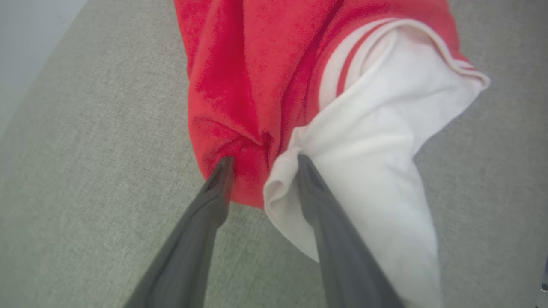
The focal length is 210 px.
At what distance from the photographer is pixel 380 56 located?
112 mm

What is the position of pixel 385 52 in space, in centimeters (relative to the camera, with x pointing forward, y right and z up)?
(11.2, 6.2, 5.2)

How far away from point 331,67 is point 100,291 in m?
0.203

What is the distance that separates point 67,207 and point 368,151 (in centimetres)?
21.6

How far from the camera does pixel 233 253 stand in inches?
4.80

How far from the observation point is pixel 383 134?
110 millimetres

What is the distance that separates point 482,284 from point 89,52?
359 millimetres

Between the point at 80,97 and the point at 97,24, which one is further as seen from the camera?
the point at 97,24

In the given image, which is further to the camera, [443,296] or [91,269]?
[91,269]

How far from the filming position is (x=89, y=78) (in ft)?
0.619

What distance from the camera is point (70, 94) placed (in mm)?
190

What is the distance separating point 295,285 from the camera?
11.4cm

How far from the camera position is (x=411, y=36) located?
0.115 metres

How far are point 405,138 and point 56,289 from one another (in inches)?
9.84

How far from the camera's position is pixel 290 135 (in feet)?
0.402

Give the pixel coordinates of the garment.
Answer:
(239, 76)

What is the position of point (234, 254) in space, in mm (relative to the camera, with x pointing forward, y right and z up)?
(122, -22, -62)

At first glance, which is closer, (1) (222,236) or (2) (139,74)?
(1) (222,236)
